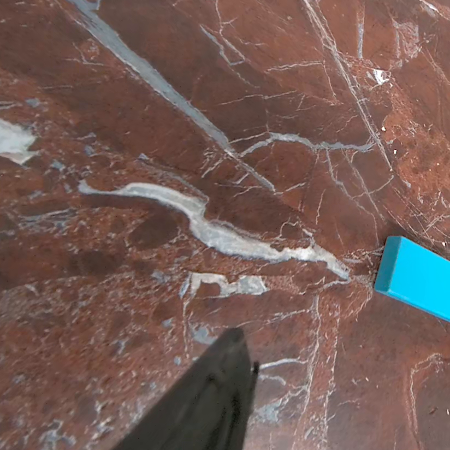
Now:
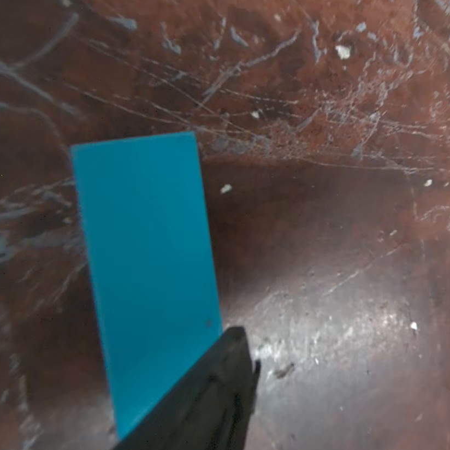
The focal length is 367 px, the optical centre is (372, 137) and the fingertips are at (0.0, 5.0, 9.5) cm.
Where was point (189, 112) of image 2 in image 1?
[420, 233]
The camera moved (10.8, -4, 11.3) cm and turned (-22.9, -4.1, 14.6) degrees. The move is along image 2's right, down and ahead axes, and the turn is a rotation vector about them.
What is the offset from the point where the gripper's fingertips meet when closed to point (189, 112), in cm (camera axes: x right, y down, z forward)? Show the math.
Match in image 1: (420, 233)
Lens distortion: small
With the camera's turn undone = (420, 233) rotated by (22.9, 4.1, -14.6) degrees = (450, 67)
Disparity in x = 450 - 189 = 261 px
Pixels from centre = 450 - 372 = 78 px
Depth = (focal length · move right - pixels from centre · move ahead) / disparity = (367 · 10.8 - 78 · 11.3) / 261 = (3963.6 - 881.4) / 261 = 3082.2 / 261 = 11.8 cm
Right of the camera = (x - centre x) · depth / focal length = (189 - 372) · 11.8 / 367 = -5.9 cm
Down from the camera = (y - centre y) · depth / focal length = (112 - 137) · 11.8 / 367 = -0.8 cm
From the fingertips = (right, down, depth) - fingertips = (-5.9, -0.8, 11.8) - (0.0, 5.0, 9.5) = (-5.9, -5.8, 2.3) cm
Between the fingers? no
